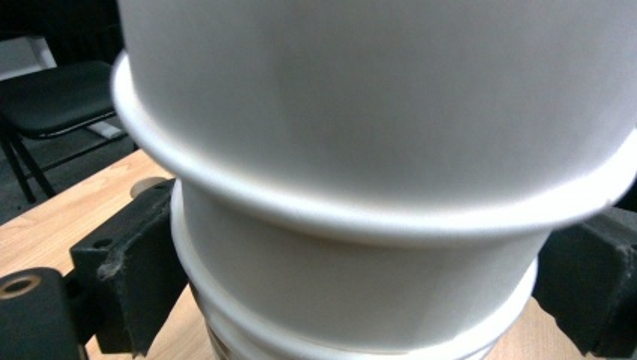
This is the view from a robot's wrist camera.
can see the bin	no
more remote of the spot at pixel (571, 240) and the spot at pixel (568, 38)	the spot at pixel (571, 240)
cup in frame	yes
